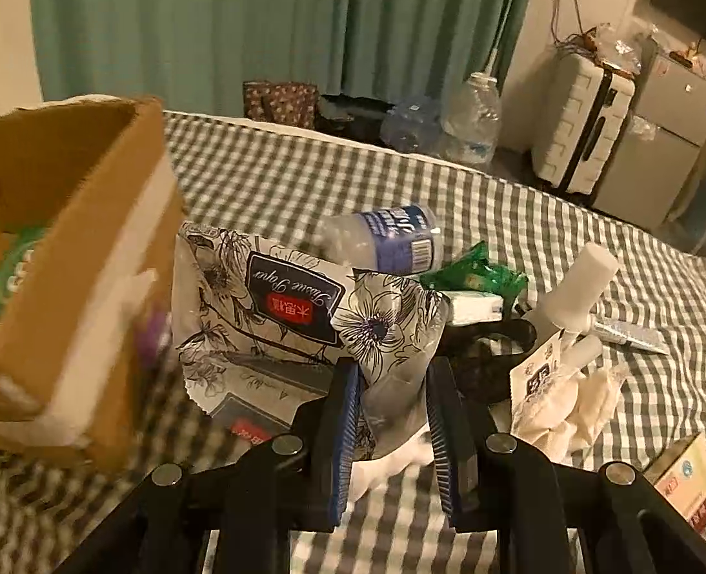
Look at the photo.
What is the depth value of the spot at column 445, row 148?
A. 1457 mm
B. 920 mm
A

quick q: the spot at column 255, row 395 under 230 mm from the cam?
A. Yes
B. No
A

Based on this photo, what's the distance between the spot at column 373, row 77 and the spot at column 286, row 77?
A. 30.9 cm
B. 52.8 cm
B

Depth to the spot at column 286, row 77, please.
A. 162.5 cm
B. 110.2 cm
A

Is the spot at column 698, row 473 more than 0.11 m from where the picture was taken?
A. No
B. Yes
B

